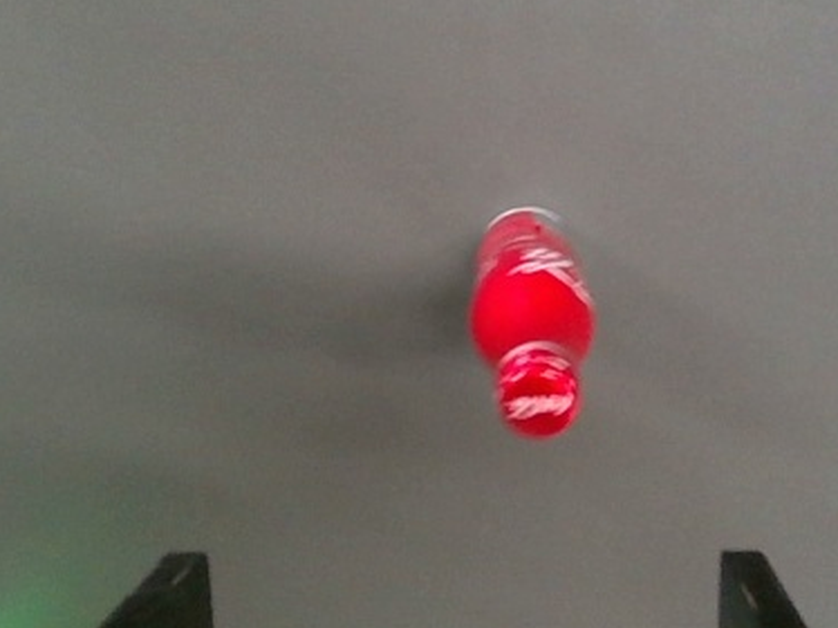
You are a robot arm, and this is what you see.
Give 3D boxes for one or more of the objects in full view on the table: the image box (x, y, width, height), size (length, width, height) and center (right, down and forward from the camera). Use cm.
1. red bottle: [471, 209, 123, 228], [4.7, 4.5, 16.0], [4.7, -1.0, 36.7] cm

